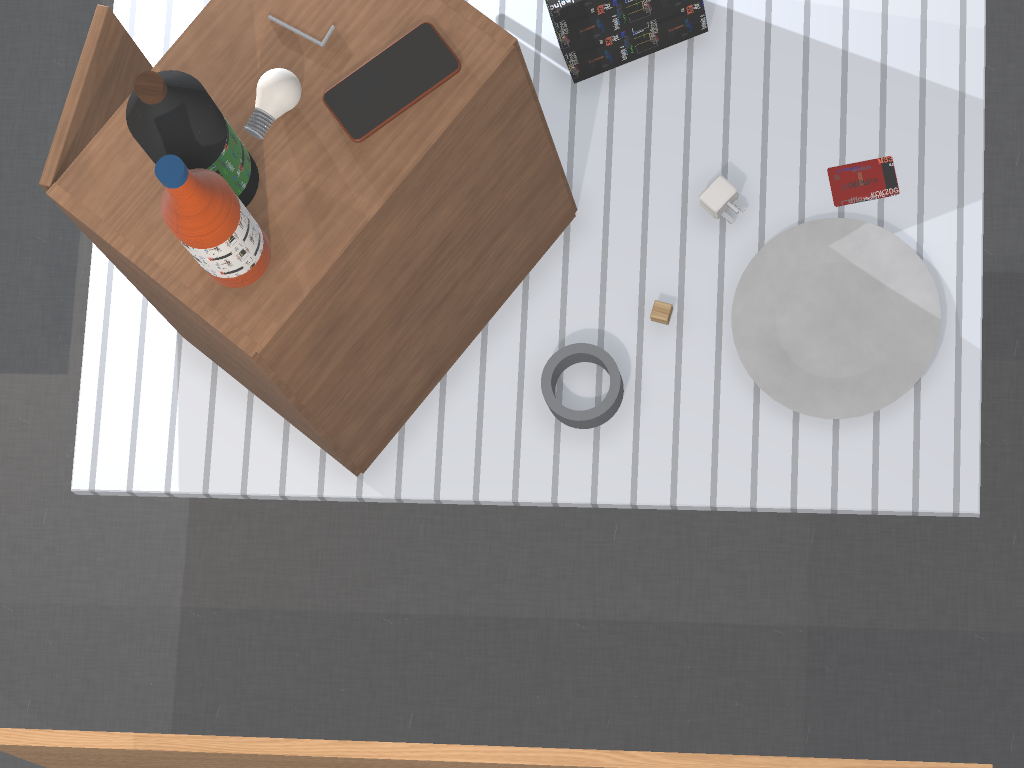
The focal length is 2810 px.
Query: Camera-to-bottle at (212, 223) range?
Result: 9.4 ft
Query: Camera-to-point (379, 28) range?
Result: 10.2 ft
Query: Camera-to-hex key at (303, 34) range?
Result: 10.2 ft
